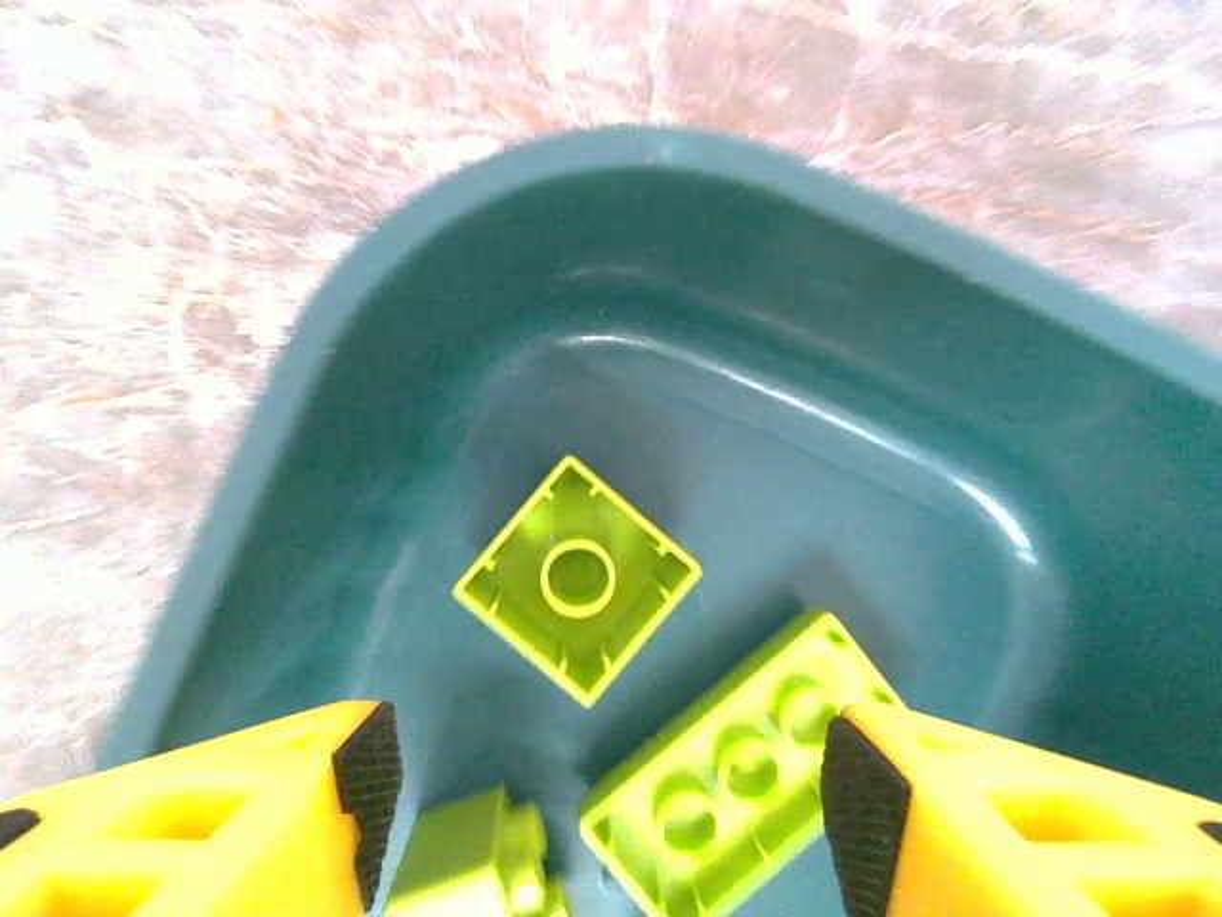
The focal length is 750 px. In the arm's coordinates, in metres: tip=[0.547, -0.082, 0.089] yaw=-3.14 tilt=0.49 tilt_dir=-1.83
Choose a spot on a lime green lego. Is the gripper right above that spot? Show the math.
Lime green lego: at (579, 577)
Where the gripper would land: (582, 661)
Offset right in the picture ≈ 0.000 m
Offset up in the picture ≈ 0.014 m
Picture right, in the arm's axes = (cos(yaw), sin(yaw)) = (cos(-3.14), sin(-3.14)) = (-1.000, -0.002)
Picture up, in the arm's axes = (-sin(yaw), cos(yaw)) = (0.002, -1.000)
Move = offset right · picture right + offset up · picture up = 0.000 · (-1.000, -0.002) + 0.014 · (0.002, -1.000) = (0.000, -0.014) m
New position = tip + move = (0.547, -0.082) + (0.000, -0.014) = (0.547, -0.096) m
Length of the move = √(0.000² + (-0.014)²) = 0.014 m
Lined up (within 0.02 m)? 0.014 < 0.02, so yes
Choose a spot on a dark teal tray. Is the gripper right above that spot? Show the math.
Dark teal tray: at (888, 425)
Where the gripper would land: (582, 661)
Offset right in the picture ≈ 0.064 m
Offset up in the picture ≈ 0.042 m
Picture right, in the arm's axes = (cos(yaw), sin(yaw)) = (cos(-3.14), sin(-3.14)) = (-1.000, -0.002)
Picture up, in the arm's axes = (-sin(yaw), cos(yaw)) = (0.002, -1.000)
Move = offset right · picture right + offset up · picture up = 0.064 · (-1.000, -0.002) + 0.042 · (0.002, -1.000) = (-0.064, -0.042) m
New position = tip + move = (0.547, -0.082) + (-0.064, -0.042) = (0.483, -0.124) m
Length of the move = √((-0.064)² + (-0.042)²) = 0.077 m
Lined up (within 0.02 m)? 0.077 ≥ 0.02, so no
